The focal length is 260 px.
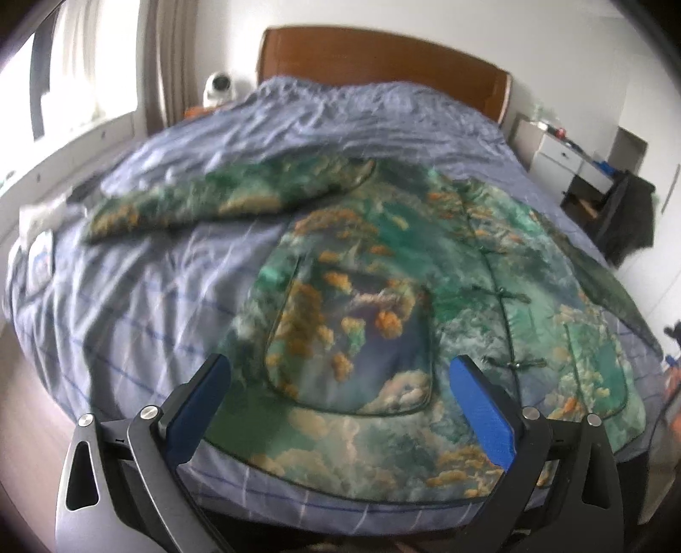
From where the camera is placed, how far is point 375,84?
1277 millimetres

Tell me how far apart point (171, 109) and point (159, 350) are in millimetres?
2163

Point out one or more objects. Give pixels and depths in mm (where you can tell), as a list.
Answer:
- jacket [383,306]: 234 mm
- headboard [383,55]
- bed [128,298]: 219 mm

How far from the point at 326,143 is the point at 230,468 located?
605 mm

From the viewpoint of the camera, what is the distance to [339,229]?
30.4cm

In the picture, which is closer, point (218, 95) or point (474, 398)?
point (474, 398)

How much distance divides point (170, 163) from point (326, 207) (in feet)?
1.27

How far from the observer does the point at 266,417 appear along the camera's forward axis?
15.9 cm

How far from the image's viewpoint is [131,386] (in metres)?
0.16

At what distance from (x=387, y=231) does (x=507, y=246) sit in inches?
8.20

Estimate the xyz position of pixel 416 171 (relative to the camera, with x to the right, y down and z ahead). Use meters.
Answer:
(0.154, -0.226, 0.484)

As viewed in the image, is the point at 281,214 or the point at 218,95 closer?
the point at 281,214

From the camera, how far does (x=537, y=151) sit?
1.21 metres

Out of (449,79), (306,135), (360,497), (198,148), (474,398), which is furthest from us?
(449,79)

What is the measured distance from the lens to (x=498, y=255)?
12.94 inches

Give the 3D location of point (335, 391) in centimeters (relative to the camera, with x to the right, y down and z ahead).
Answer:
(-0.3, 7.8, 18.0)

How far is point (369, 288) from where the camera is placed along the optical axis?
0.25 meters

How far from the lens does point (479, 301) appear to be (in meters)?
0.26
